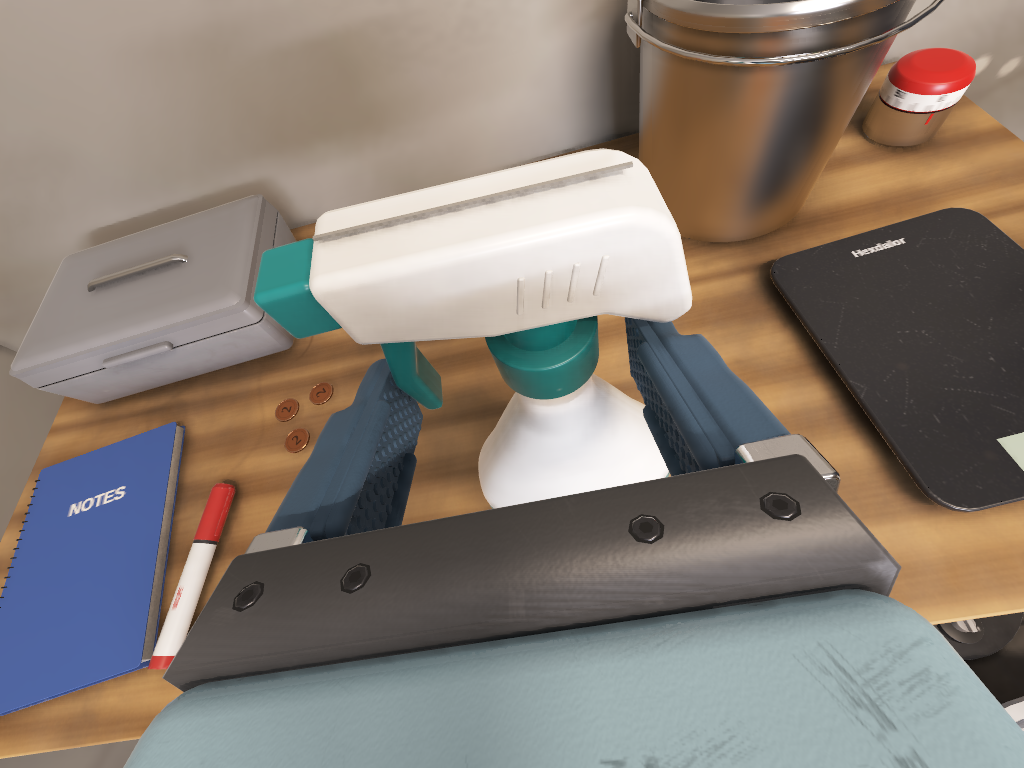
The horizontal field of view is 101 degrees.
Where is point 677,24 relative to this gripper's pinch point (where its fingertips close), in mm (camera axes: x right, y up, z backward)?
(104, 222, -117)

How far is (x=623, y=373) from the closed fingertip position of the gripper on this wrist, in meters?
0.226

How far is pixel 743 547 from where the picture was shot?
0.053 m

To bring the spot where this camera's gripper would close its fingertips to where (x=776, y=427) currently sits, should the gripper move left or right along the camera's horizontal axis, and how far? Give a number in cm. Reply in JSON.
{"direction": "right", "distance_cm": 4.9}

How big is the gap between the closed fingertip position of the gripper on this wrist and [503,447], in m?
0.049

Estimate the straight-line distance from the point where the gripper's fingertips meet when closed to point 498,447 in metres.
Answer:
0.054

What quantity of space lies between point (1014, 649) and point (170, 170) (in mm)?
1551

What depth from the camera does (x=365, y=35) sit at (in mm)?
398

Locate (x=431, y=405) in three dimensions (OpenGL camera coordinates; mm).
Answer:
(-27, -7, -141)

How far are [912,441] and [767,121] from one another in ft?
0.774

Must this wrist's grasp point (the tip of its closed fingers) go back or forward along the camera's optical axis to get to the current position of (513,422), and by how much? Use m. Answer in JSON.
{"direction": "forward", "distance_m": 0.020}

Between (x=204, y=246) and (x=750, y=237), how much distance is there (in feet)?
1.742

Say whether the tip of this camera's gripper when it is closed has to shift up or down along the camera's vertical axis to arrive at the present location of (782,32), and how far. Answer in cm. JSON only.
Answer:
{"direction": "up", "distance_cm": 20.0}

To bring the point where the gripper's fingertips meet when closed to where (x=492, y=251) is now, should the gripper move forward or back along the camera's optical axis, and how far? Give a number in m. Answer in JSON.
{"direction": "back", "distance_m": 0.071}

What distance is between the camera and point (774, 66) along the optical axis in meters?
0.266

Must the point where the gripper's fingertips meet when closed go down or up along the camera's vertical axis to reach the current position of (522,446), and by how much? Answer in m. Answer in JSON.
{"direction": "down", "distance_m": 0.032}

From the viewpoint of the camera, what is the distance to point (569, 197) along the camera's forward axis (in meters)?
0.084

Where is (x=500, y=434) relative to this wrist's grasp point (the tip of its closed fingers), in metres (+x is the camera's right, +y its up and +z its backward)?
(-0.006, -0.030, -0.036)

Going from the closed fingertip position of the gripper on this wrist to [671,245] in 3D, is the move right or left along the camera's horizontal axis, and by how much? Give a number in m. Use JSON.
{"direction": "right", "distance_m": 0.032}

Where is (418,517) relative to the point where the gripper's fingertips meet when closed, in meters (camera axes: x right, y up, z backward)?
(-0.075, -0.113, -0.183)
